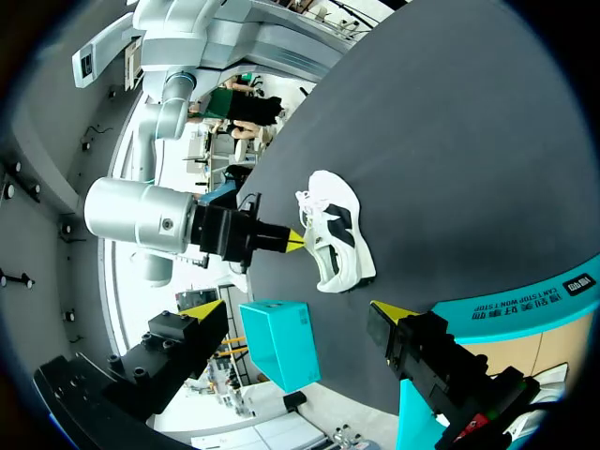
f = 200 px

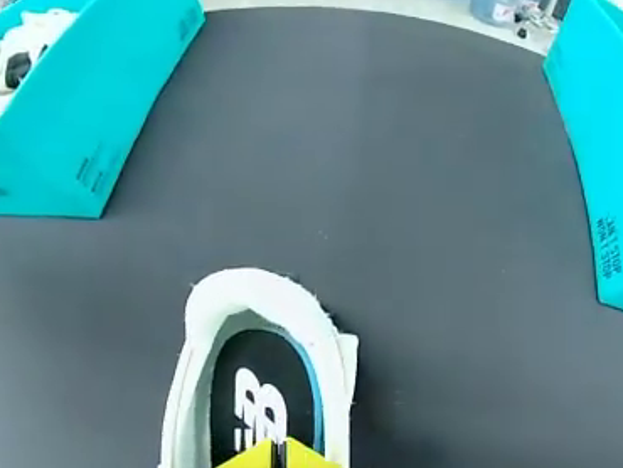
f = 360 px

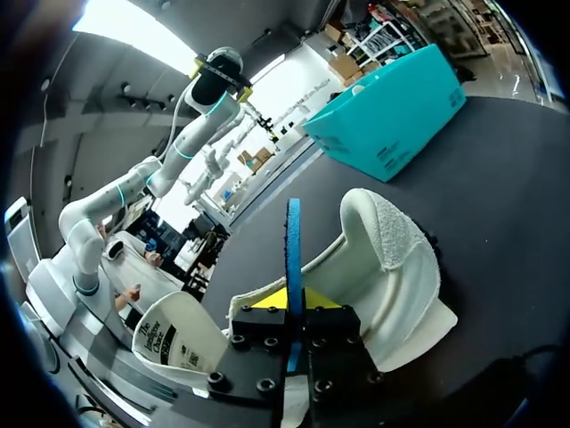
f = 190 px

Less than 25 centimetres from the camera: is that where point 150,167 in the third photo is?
Nope.

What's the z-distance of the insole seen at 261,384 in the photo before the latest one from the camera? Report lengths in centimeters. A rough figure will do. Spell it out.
Thirteen centimetres.

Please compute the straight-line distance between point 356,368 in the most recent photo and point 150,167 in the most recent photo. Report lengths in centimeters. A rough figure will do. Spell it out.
Seventy-nine centimetres.

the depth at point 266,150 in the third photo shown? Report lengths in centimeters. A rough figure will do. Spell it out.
Four hundred four centimetres.

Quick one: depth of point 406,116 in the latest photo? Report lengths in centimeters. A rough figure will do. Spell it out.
Twenty-two centimetres.

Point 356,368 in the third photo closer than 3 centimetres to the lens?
Nope.

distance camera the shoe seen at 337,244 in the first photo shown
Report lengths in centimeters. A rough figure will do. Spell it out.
Thirty-eight centimetres.

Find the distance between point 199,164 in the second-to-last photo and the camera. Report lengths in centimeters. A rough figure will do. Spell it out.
Twenty-eight centimetres.

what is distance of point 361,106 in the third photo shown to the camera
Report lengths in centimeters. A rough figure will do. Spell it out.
Twenty-one centimetres.

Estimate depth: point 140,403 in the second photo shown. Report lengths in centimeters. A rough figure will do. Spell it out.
Twenty centimetres.

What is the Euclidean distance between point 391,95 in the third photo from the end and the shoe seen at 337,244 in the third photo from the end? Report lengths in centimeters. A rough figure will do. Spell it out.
Thirty-four centimetres.

